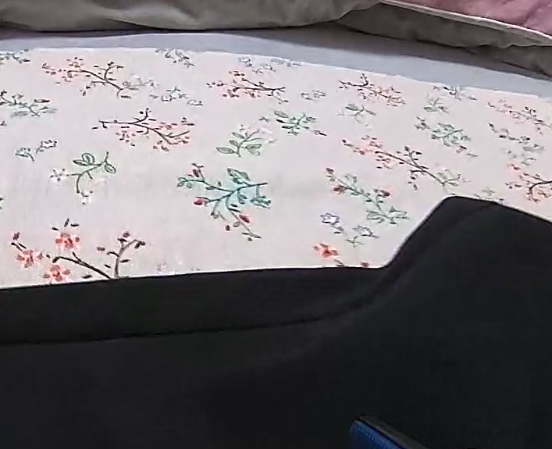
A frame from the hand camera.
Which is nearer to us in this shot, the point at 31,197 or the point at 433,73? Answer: point at 31,197
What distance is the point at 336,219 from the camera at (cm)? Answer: 25.0
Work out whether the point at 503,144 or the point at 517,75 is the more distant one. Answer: point at 517,75
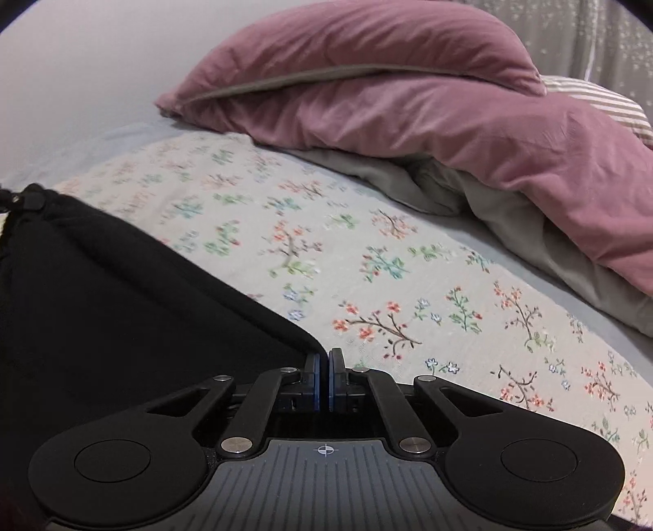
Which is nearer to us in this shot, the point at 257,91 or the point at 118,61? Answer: point at 257,91
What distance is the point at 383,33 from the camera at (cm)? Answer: 27.0
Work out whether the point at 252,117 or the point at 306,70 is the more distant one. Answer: point at 252,117
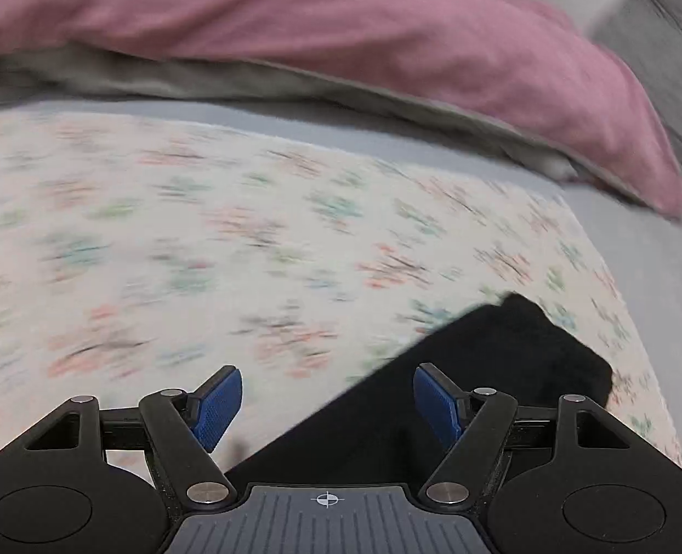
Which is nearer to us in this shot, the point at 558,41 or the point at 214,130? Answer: point at 214,130
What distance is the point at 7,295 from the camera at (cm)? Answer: 17.3
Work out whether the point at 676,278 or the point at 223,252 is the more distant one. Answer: point at 676,278
